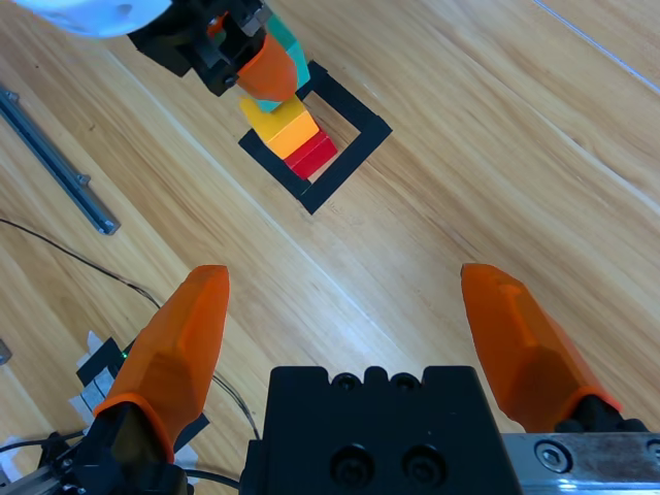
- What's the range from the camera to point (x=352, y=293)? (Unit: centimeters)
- Roughly 35.1 centimeters
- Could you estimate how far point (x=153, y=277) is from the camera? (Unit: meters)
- Roughly 0.393 meters
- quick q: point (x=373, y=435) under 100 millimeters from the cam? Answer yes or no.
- Yes
